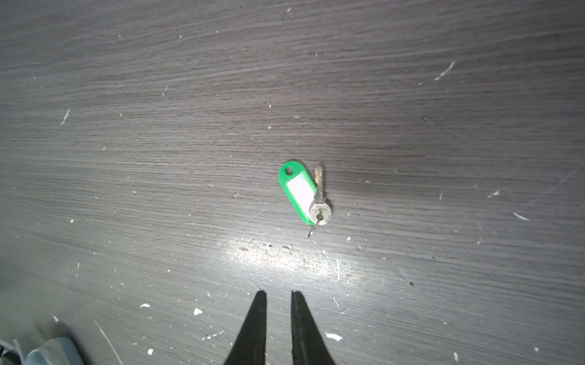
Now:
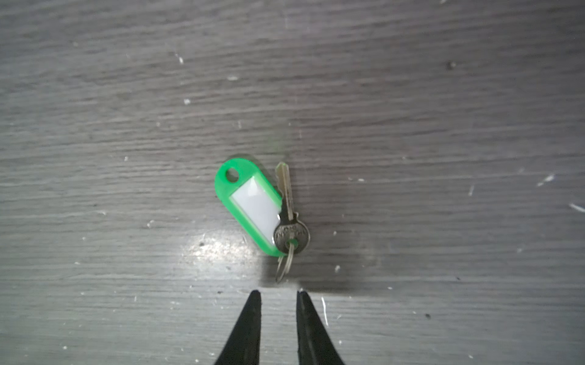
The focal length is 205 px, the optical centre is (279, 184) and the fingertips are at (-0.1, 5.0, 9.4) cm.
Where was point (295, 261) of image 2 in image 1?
[321, 230]
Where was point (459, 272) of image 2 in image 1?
[434, 253]
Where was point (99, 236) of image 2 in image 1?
[205, 199]
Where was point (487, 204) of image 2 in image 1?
[453, 206]
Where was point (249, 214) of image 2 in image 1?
[296, 196]
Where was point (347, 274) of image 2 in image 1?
[355, 244]
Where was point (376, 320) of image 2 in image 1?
[373, 281]
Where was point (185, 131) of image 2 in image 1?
[266, 143]
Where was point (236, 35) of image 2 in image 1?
[301, 95]
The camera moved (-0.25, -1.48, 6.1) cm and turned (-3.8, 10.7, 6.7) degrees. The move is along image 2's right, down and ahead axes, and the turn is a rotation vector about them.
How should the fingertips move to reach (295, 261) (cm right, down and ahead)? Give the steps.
In image 1: (321, 230)
Lens distortion: small
Without the rotation = (321, 230) rotated by (3.8, -10.7, -6.7) degrees = (286, 212)
Disparity in y = 212 - 261 = -49 px
Pixels from centre = 212 - 184 = 28 px
Depth = (focal length * move down - pixels from centre * move ahead) / disparity = (205 * (-1.48) - 28 * 6.1) / (-49) = (-303.4 - 170.8) / (-49) = -474.2 / (-49) = 9.7 cm
Right of the camera ≈ 0.8 cm
Down from the camera ≈ 3.4 cm
Offset = (right, down, depth) - fingertips = (0.8, 3.4, 9.7) - (-0.1, 5.0, 9.4) = (0.9, -1.6, 0.3) cm
Between the fingers? maybe
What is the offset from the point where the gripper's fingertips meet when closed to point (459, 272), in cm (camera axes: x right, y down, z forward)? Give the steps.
In image 1: (434, 253)
Lens distortion: small
Without the rotation = (434, 253) rotated by (3.8, -10.7, -6.7) degrees = (384, 217)
Disparity in x = 384 - 459 = -75 px
Pixels from centre = 384 - 279 = 105 px
Depth = (focal length * move right - pixels from centre * move ahead) / disparity = (205 * (-0.25) - 105 * 6.1) / (-75) = (-51.25 - 640.5) / (-75) = -691.75 / (-75) = 9.2 cm
Right of the camera ≈ 8.1 cm
Down from the camera ≈ 3.7 cm
Offset = (right, down, depth) - fingertips = (8.1, 3.7, 9.2) - (-0.1, 5.0, 9.4) = (8.2, -1.3, -0.2) cm
Between the fingers? no
